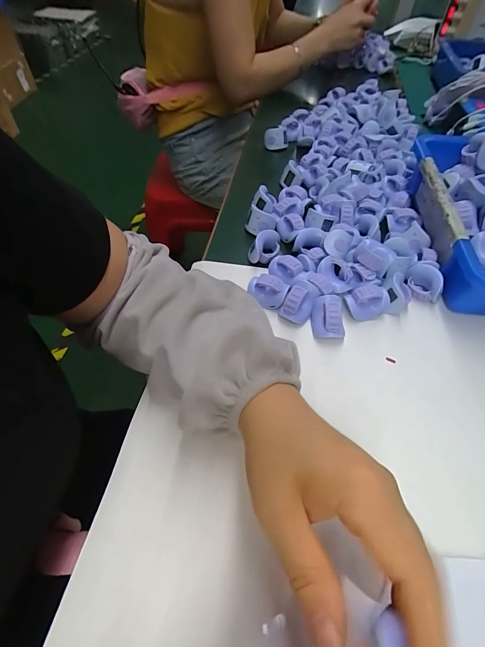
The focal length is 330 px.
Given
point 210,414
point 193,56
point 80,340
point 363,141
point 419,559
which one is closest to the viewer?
point 419,559

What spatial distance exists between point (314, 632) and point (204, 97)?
2.972 feet

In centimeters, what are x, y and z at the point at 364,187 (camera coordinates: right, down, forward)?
(16.1, -17.9, 43.9)

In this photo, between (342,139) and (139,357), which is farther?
(342,139)

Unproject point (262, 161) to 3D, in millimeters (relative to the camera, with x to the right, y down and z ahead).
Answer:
(35, -285, 588)

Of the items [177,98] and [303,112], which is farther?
[177,98]

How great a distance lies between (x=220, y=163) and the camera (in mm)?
814

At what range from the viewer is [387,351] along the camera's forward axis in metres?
0.314

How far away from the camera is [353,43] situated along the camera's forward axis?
710 millimetres

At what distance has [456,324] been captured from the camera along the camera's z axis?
0.335 metres

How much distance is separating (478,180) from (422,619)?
0.382 meters

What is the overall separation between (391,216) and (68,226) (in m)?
0.364

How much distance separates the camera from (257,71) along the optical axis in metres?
0.728

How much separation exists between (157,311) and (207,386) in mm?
82

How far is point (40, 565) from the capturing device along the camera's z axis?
26.6 cm

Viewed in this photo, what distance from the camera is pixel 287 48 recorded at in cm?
66.5

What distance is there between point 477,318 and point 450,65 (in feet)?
2.193

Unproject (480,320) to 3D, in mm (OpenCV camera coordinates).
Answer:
(241, -3, 337)

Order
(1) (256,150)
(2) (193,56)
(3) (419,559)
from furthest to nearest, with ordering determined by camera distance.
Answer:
(2) (193,56)
(1) (256,150)
(3) (419,559)

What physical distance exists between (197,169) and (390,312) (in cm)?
68.2

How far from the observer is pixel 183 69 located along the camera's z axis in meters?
0.734

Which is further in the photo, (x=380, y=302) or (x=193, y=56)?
(x=193, y=56)

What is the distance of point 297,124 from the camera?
1.856 ft
